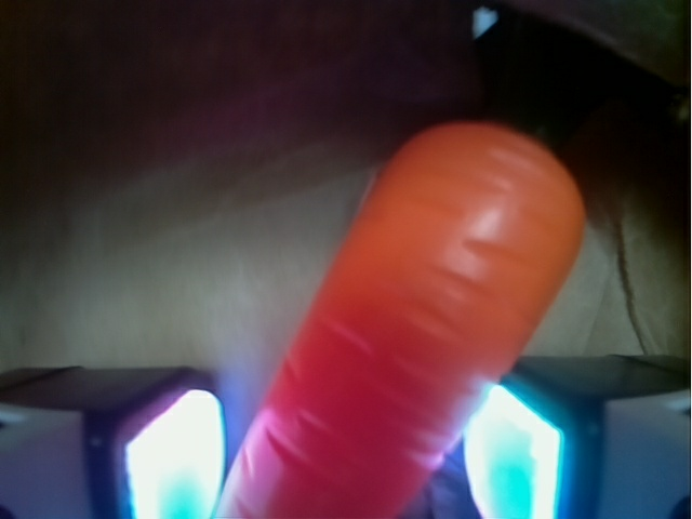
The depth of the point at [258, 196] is 73 millimetres.
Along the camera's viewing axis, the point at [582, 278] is 69 millimetres out.
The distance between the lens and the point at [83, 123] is 66 millimetres.
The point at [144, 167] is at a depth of 70 millimetres.
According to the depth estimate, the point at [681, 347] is 66 millimetres from the camera.
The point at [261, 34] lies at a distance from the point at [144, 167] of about 35 millimetres.
